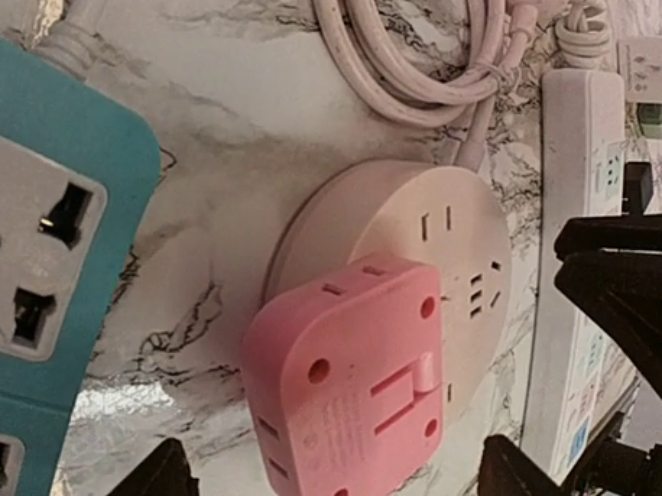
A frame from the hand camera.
Which way, left or right, would the long white power strip travel in the picture if someone kicked it straight away from the socket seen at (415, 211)?
Right

Sweeping the socket away from the long white power strip means moving it which way in the image, left or right?
Left

Relative to the socket, does the long white power strip belong to the foreground or the background of the shot?
The background

